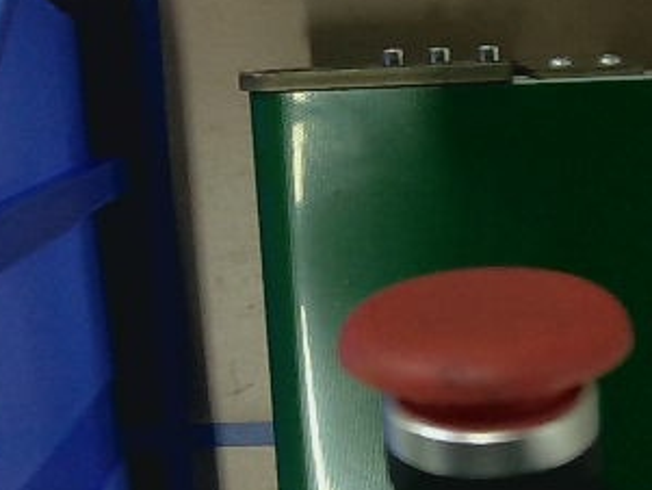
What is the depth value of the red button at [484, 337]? 15cm.
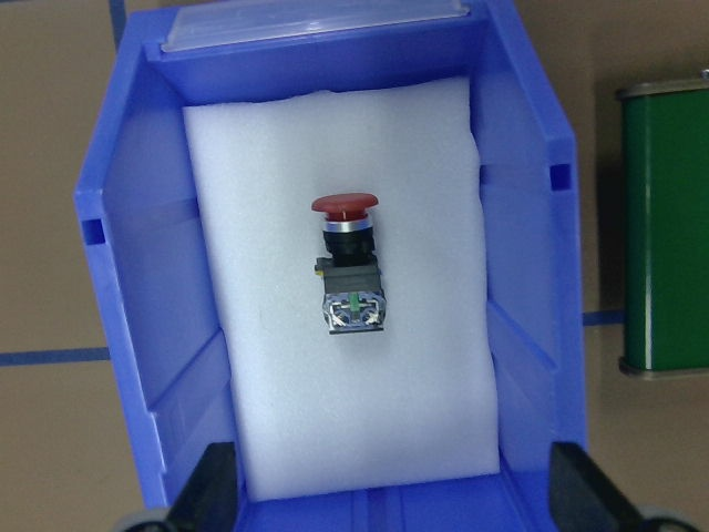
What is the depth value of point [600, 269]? 35cm.
